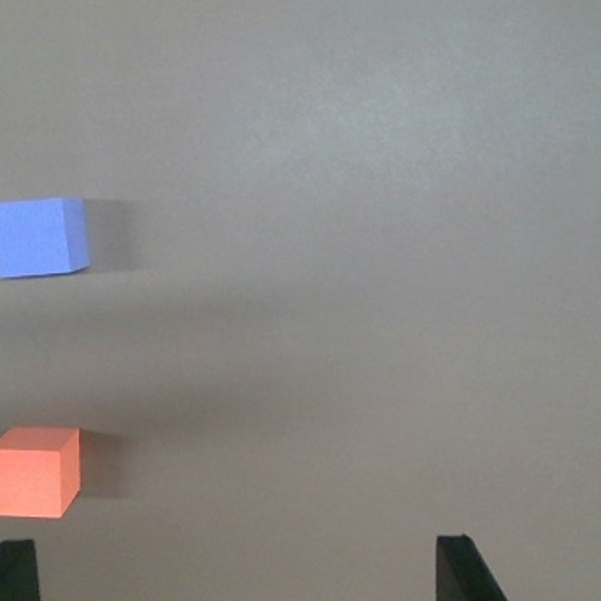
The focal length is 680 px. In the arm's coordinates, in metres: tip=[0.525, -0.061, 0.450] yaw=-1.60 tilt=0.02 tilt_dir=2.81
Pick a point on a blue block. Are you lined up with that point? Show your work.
Blue block: pixel (39, 235)
Spot straight below the gripper: (269, 301)
Gap right in the image ≈ -0.181 m
Gap up in the image ≈ 0.063 m
Image right, in the arm's axes = (cos(yaw), sin(yaw)) = (cos(-1.60), sin(-1.60)) = (-0.029, -1.000)
Image up, in the arm's axes = (-sin(yaw), cos(yaw)) = (1.000, -0.029)
Move = gap right × image right + gap up × image up = -0.181 × (-0.029, -1.000) + 0.063 × (1.000, -0.029) = (0.068, 0.179) m
Target = tip + move = (0.525, -0.061) + (0.068, 0.179) = (0.593, 0.118) m
Length of the move = √(0.068² + 0.179²) = 0.191 m
Lined up (within 0.02 m)? 0.191 ≥ 0.02, so no
